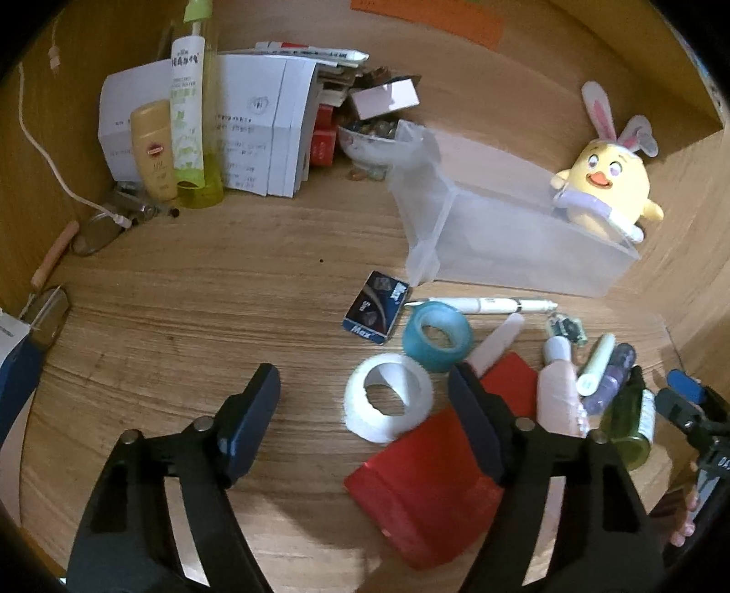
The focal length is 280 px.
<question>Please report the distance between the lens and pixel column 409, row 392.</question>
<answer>12.6 centimetres</answer>
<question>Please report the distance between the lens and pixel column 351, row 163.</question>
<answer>32.1 centimetres</answer>
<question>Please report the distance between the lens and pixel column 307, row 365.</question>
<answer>14.3 centimetres</answer>
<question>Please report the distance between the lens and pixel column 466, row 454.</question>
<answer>9.8 centimetres</answer>
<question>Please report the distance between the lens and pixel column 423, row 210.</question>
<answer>18.2 centimetres</answer>
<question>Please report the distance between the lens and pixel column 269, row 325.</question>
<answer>15.5 centimetres</answer>
